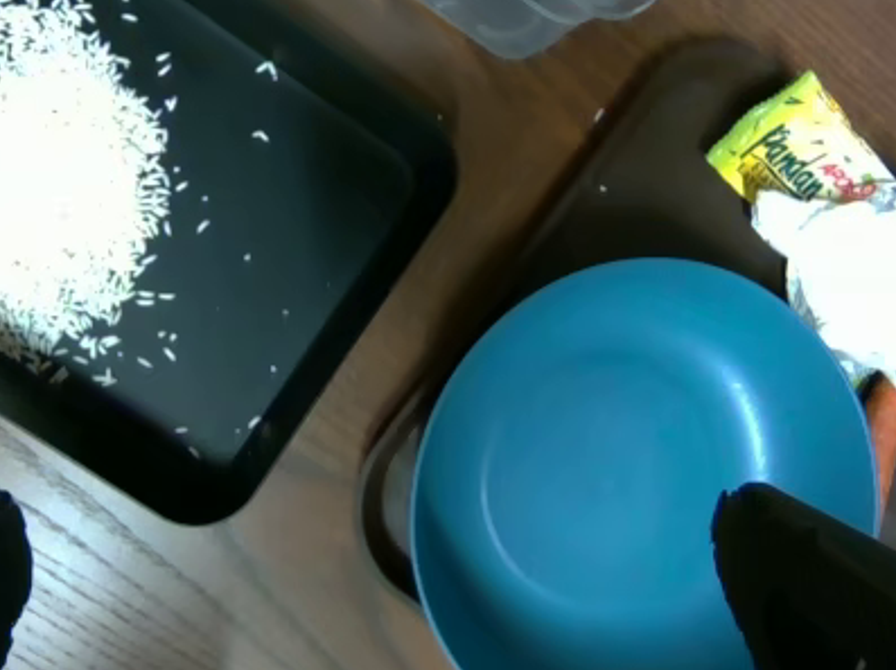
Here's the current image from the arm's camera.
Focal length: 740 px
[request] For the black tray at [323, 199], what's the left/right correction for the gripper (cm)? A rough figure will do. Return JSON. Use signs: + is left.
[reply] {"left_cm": 2}
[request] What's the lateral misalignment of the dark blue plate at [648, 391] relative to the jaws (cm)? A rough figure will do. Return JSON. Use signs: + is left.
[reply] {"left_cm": -13}
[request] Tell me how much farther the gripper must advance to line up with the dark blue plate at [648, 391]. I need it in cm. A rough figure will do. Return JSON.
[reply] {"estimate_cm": 21}
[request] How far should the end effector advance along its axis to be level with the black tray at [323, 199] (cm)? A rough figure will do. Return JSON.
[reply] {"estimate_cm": 23}
